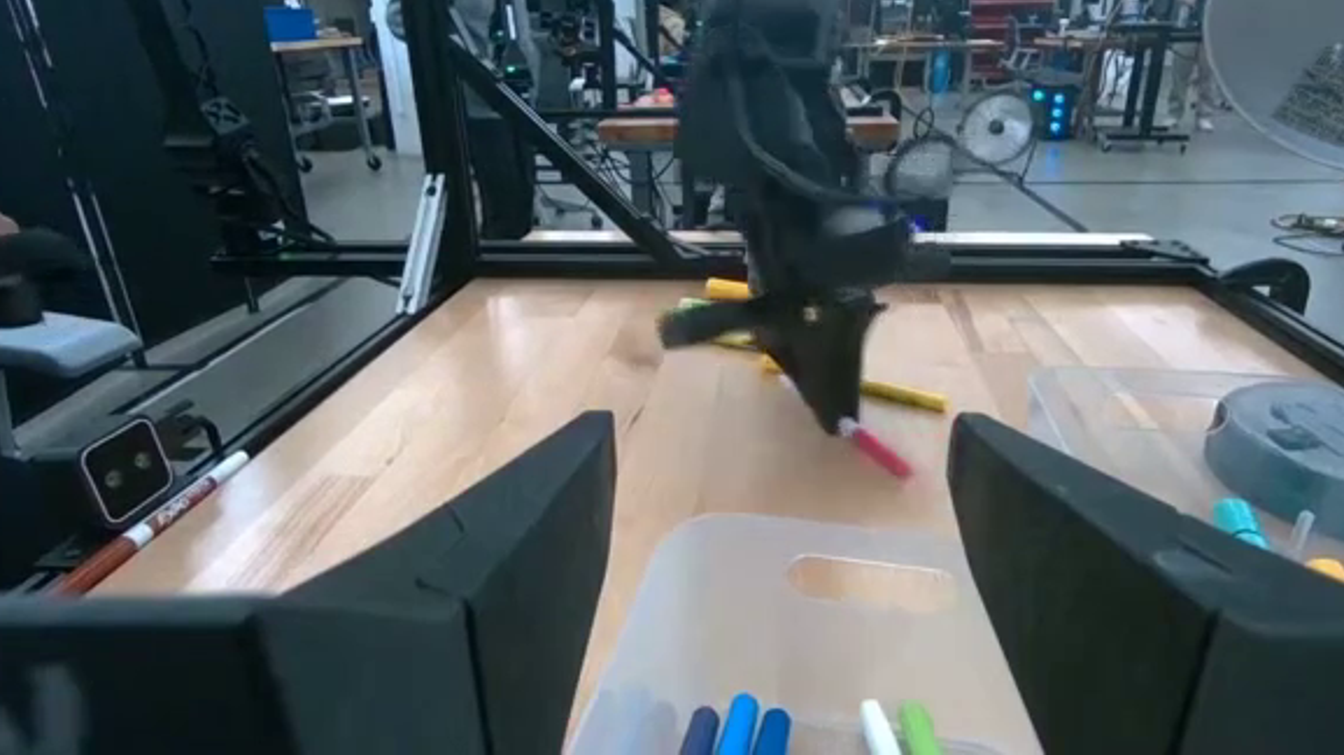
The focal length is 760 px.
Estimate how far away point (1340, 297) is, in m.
2.224
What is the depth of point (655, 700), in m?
0.299
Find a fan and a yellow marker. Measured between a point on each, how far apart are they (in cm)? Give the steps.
Fan: pixel (998, 124), depth ≈ 361.3 cm
Yellow marker: pixel (914, 397), depth ≈ 50.8 cm
Offset across the image ≈ 167.8 cm
Depth offset = 361.3 − 50.8 = 310.5 cm
Straight-line distance = √(offset across the image² + depth offset²) = √(167.8² + 310.5²) = 352.9 cm
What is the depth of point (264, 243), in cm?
87.9
